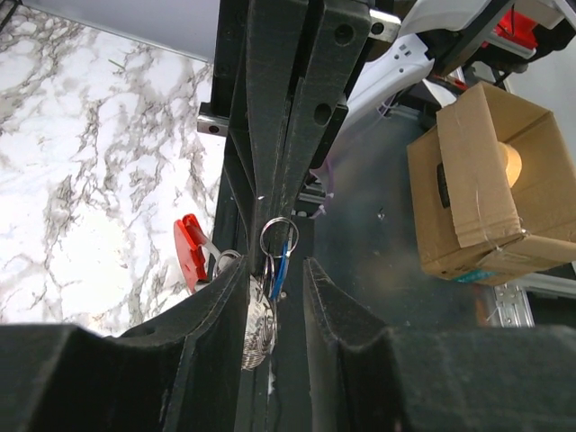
Query: Which object has the greater depth, the blue-headed key near (x=284, y=259) or point (x=155, y=87)?
Result: point (x=155, y=87)
Query: Depth check: which is nearer the camera, point (x=285, y=47) or point (x=166, y=294)?
Result: point (x=285, y=47)
Query: Determine the distance from point (x=97, y=230) to the blue-headed key near (x=284, y=259). Use m. Leave out the unit.
Result: 0.399
Query: Estimate the distance between the camera and point (x=253, y=63). Use m. Leave out the unit.
Result: 0.144
Query: Need depth of point (x=512, y=296) from the camera. Use m. Leave out the unit.
Result: 0.684
Query: Taking 1 meter as the threshold, is point (x=386, y=254) beyond it from the camera? Return a boolean.
Result: false
